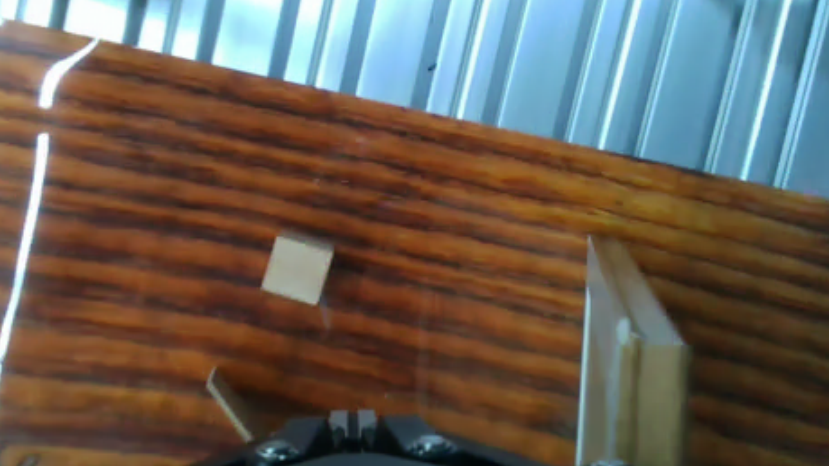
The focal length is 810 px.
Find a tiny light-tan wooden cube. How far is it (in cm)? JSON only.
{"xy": [300, 253], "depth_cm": 41.8}
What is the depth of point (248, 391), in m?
0.454
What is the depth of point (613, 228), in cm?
45.1
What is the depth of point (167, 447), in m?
0.455
